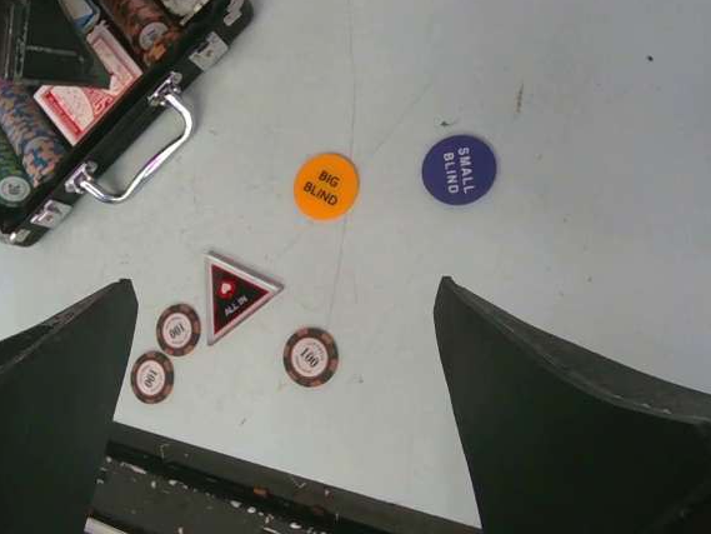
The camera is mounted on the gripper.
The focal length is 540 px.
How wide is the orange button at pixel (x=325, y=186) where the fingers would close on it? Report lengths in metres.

Roughly 0.048 metres

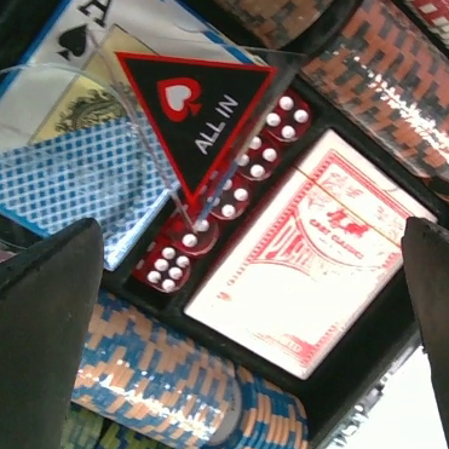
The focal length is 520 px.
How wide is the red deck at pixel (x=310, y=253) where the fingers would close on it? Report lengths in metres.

Roughly 0.089 metres

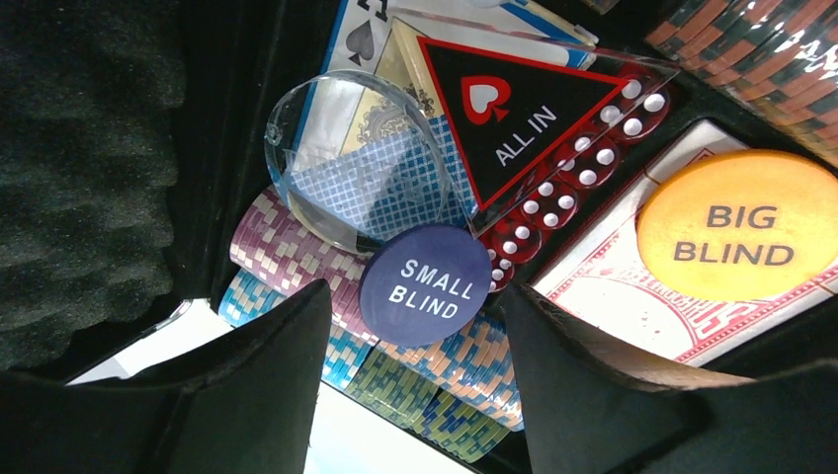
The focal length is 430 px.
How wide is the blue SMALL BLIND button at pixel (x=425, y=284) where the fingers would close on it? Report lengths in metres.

Roughly 0.046 metres

